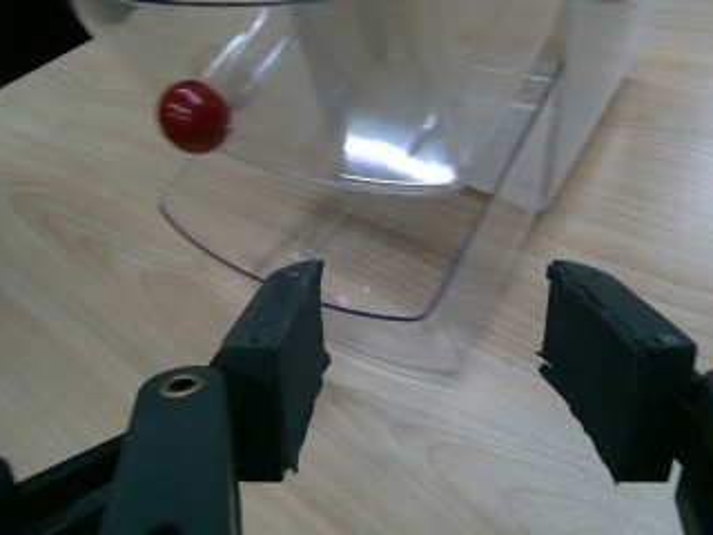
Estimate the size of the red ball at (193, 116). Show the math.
True span ≈ 1.5 cm
Endpoints: (171, 139), (216, 94)
Span in pixels = √((216 − 171)² + (139 − 94)²) = 64 px
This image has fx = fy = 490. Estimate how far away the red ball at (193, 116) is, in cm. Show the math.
Depth = focal length × true span ÷ span in pixels = 490 × 1.5 ÷ 64 = 11.5 cm
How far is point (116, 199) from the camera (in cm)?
29.5
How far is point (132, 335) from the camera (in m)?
0.224
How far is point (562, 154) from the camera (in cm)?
24.9
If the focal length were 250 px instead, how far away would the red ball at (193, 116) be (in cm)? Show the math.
Depth = focal length × true span ÷ span in pixels = 250 × 1.5 ÷ 64 = 5.9 cm
